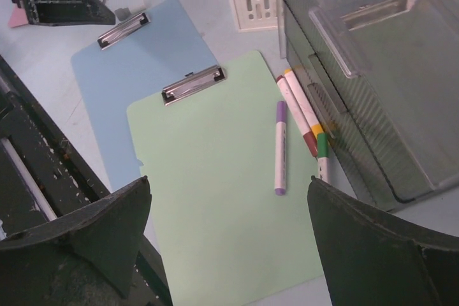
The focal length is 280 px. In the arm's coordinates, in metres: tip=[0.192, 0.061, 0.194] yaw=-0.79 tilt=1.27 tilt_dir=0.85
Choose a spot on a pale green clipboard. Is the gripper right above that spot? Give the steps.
Pale green clipboard: at (235, 232)
Going straight down, the gripper lands at: (262, 225)
Gap right in the picture ≈ -0.031 m
Gap up in the picture ≈ -0.007 m
Picture right, in the arm's axes = (cos(yaw), sin(yaw)) = (cos(-0.79), sin(-0.79)) = (0.704, -0.710)
Picture up, in the arm's axes = (-sin(yaw), cos(yaw)) = (0.710, 0.704)
Move = gap right × picture right + gap up × picture up = -0.031 × (0.704, -0.710) + (-0.007) × (0.710, 0.704) = (-0.027, 0.017) m
Target = tip + move = (0.192, 0.061) + (-0.027, 0.017) = (0.165, 0.078) m
Length of the move = √((-0.027)² + 0.017²) = 0.032 m
Lined up (within 0.02 m)? 0.032 ≥ 0.02, so no
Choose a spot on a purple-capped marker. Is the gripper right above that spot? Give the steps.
Purple-capped marker: at (282, 105)
Going straight down, the gripper lands at: (262, 225)
Gap right in the picture ≈ 0.033 m
Gap up in the picture ≈ 0.151 m
Picture right, in the arm's axes = (cos(yaw), sin(yaw)) = (cos(-0.79), sin(-0.79)) = (0.704, -0.710)
Picture up, in the arm's axes = (-sin(yaw), cos(yaw)) = (0.710, 0.704)
Move = gap right × picture right + gap up × picture up = 0.033 × (0.704, -0.710) + 0.151 × (0.710, 0.704) = (0.130, 0.083) m
Target = tip + move = (0.192, 0.061) + (0.130, 0.083) = (0.322, 0.144) m
Length of the move = √(0.130² + 0.083²) = 0.154 m
Lined up (within 0.02 m)? 0.154 ≥ 0.02, so no
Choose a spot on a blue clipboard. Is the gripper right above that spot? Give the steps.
Blue clipboard: at (124, 72)
Going straight down, the gripper lands at: (262, 225)
Gap right in the picture ≈ -0.215 m
Gap up in the picture ≈ 0.247 m
Picture right, in the arm's axes = (cos(yaw), sin(yaw)) = (cos(-0.79), sin(-0.79)) = (0.704, -0.710)
Picture up, in the arm's axes = (-sin(yaw), cos(yaw)) = (0.710, 0.704)
Move = gap right × picture right + gap up × picture up = -0.215 × (0.704, -0.710) + 0.247 × (0.710, 0.704) = (0.024, 0.327) m
Target = tip + move = (0.192, 0.061) + (0.024, 0.327) = (0.216, 0.388) m
Length of the move = √(0.024² + 0.327²) = 0.328 m
Lined up (within 0.02 m)? 0.328 ≥ 0.02, so no
